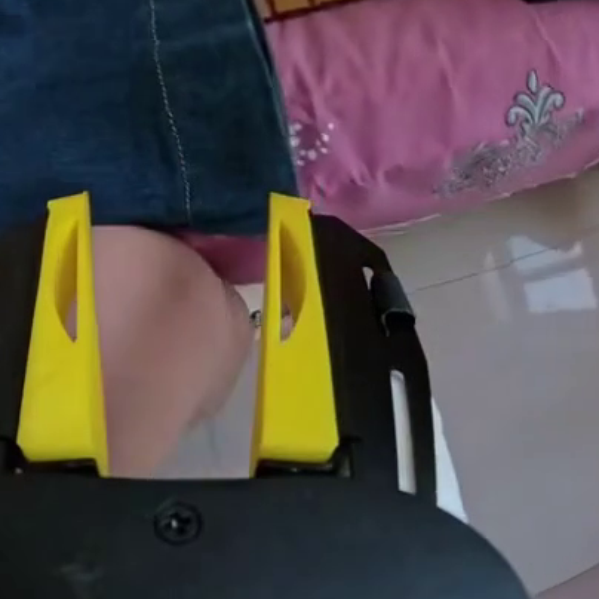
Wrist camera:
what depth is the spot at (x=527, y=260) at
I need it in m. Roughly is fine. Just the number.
1.01
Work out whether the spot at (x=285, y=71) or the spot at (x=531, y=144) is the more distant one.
spot at (x=531, y=144)
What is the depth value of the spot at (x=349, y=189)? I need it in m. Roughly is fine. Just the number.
0.34
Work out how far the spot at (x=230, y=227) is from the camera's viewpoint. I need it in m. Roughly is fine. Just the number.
0.28
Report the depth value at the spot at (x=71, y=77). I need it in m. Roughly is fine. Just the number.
0.28
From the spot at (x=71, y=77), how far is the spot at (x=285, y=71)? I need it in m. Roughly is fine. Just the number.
0.18
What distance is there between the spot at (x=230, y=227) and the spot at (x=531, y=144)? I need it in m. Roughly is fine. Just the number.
0.31
